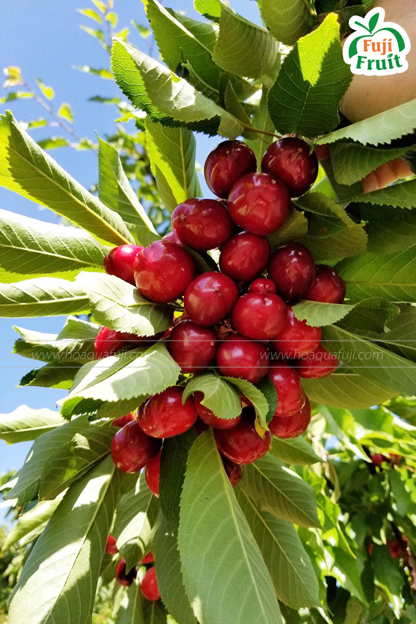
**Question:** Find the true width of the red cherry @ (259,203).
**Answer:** approximately 2.6 cm

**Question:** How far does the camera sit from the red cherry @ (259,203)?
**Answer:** approximately 25.7 cm

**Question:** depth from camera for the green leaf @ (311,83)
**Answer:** approximately 25.4 cm

